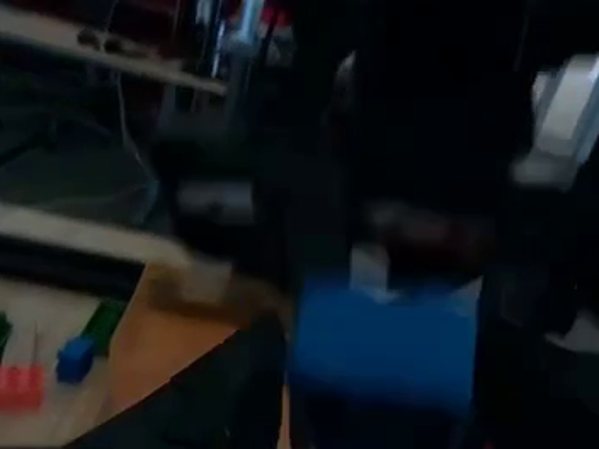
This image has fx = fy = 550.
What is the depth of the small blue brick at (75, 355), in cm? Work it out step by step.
Actual size: about 4.2 cm
Edges: (72, 383), (78, 338)
Size in the image = sqrt((78 - 72)^2 + (383 - 338)^2) = 45 px
Depth = focal length * actual size / size in the image = 550 * 4.2 / 45 = 51.3 cm
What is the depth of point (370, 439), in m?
0.104
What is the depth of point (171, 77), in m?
2.598
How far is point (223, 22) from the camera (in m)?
2.729
